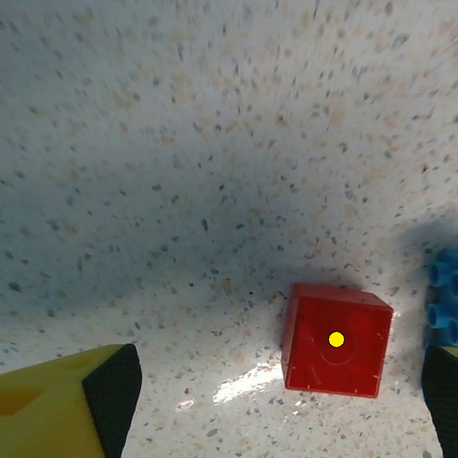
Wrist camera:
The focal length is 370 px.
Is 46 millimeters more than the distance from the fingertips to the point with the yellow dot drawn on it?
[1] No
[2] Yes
2
